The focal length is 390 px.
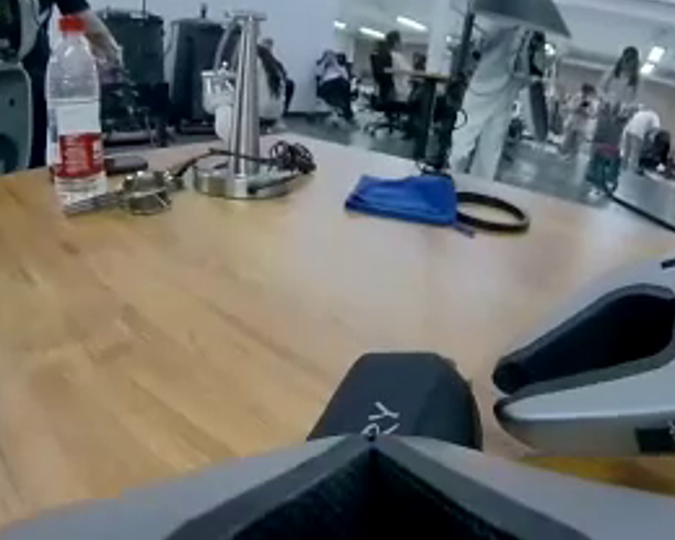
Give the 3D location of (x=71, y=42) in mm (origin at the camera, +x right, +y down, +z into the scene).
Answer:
(-313, -257, 368)

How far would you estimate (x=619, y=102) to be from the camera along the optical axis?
330.7cm

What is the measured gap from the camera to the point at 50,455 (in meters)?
0.162

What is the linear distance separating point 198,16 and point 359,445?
4.345 meters

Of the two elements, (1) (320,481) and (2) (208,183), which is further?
(2) (208,183)

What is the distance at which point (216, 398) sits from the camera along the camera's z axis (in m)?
0.212

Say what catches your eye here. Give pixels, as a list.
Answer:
- case [393,395]

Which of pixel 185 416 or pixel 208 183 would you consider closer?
pixel 185 416

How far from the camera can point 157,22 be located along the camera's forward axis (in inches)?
106.55

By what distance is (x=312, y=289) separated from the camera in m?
0.327

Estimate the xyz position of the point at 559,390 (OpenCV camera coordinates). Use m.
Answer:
(0.091, 0.052, 0.146)

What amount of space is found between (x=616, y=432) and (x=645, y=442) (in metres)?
0.014

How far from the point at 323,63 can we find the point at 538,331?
5376 mm

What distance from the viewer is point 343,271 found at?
361 millimetres

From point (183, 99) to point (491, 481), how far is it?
3.825 metres

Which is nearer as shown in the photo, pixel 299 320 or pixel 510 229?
pixel 299 320

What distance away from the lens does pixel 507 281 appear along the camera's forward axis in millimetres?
370

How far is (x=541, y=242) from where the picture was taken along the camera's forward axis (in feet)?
1.571
